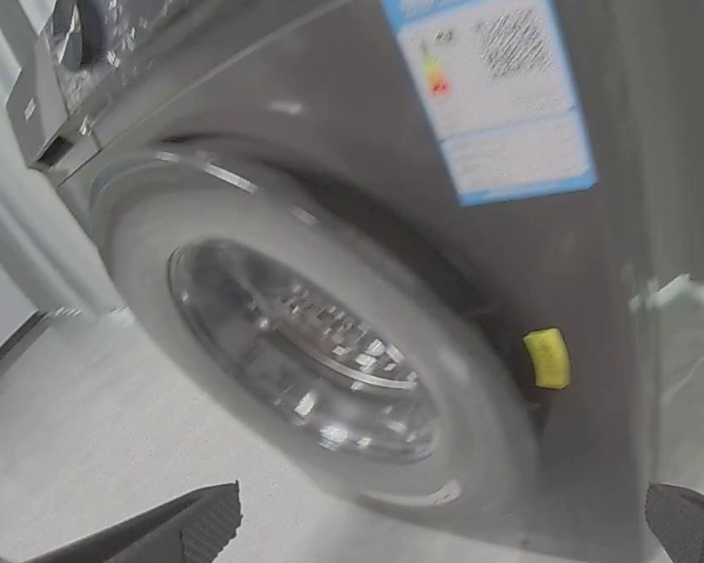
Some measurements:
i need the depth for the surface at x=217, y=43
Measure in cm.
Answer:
22.0 centimeters
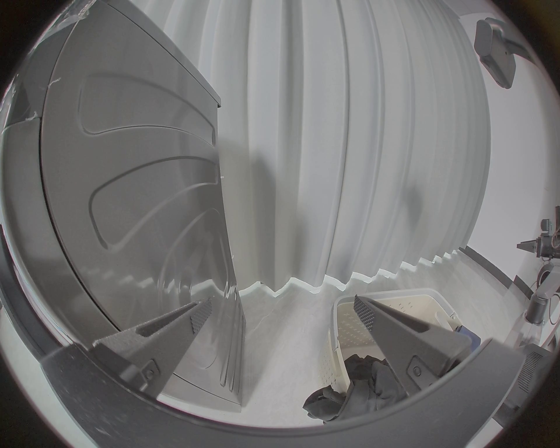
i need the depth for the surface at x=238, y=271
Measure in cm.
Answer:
69.2 centimeters
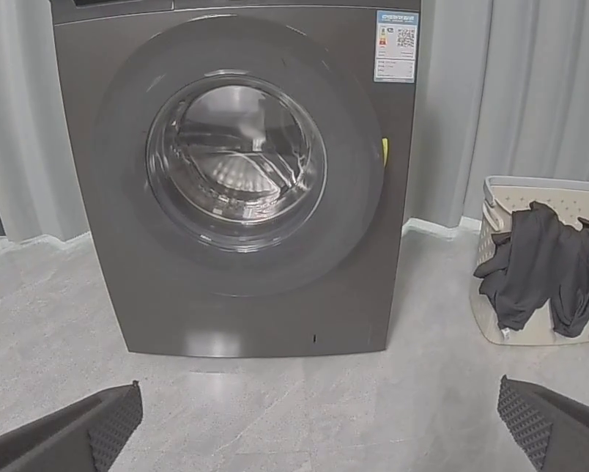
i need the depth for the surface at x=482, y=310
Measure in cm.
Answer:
88.0 centimeters
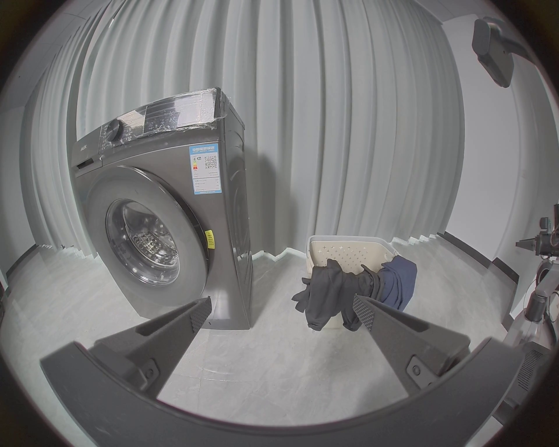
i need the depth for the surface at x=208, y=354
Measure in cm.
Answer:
45.5 centimeters
